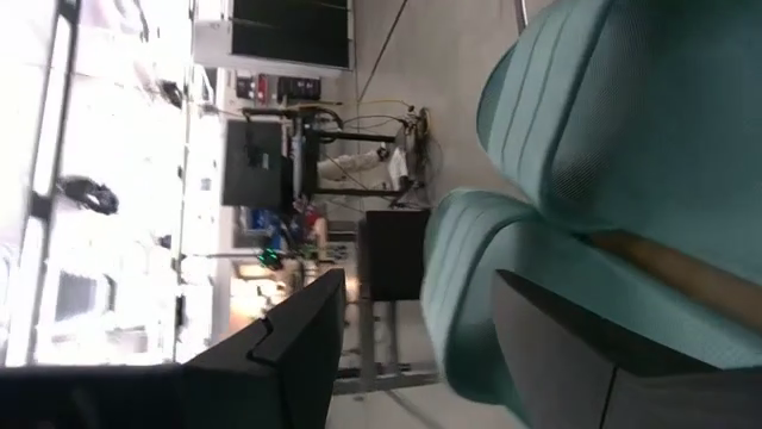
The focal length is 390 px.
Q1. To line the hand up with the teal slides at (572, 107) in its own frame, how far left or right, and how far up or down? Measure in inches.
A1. 2 in right, then 2 in up

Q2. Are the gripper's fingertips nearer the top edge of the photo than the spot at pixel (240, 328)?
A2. yes

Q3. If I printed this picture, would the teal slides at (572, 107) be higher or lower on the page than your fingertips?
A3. higher

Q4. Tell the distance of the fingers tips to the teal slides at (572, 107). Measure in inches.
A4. approximately 4 in

